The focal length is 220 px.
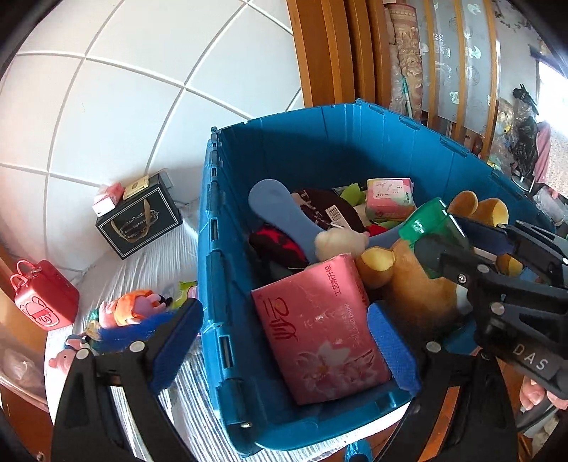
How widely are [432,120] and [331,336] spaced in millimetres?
1523

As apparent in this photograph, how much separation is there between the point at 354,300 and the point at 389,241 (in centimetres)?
11.9

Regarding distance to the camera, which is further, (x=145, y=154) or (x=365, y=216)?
(x=145, y=154)

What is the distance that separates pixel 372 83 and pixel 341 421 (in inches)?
42.39

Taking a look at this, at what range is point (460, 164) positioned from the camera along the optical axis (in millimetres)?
248

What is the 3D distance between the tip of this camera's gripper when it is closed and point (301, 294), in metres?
0.036

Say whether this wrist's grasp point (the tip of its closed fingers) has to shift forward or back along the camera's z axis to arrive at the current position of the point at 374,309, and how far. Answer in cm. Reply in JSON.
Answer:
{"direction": "back", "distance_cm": 3.3}

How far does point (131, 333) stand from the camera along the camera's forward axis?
375 millimetres

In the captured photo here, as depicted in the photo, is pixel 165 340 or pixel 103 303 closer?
pixel 165 340

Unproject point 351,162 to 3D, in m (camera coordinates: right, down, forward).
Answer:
(0.199, -0.229, 0.589)

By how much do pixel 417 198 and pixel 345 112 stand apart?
0.300 metres

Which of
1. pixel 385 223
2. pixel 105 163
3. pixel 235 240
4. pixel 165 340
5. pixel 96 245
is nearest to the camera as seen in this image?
pixel 165 340

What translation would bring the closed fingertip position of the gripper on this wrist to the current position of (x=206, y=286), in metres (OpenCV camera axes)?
(-0.053, -0.003, 0.011)

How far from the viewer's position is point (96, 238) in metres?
0.630

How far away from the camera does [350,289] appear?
0.150 metres

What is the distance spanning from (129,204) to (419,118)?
58.09 inches

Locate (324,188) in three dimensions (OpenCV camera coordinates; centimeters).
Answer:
(12.3, -15.5, 63.0)

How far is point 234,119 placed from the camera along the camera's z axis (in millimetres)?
707

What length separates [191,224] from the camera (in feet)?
2.249

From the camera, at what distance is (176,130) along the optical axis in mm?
620

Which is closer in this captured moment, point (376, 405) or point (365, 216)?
point (376, 405)

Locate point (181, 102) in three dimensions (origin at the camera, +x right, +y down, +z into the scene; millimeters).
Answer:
(-344, -464, 568)

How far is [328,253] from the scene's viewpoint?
7.87 inches

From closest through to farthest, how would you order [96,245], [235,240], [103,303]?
1. [235,240]
2. [103,303]
3. [96,245]

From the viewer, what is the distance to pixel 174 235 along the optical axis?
26.39 inches

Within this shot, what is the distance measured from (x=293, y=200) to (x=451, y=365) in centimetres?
24.2

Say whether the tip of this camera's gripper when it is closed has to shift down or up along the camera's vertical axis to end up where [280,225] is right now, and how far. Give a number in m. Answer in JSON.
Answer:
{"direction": "up", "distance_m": 0.053}
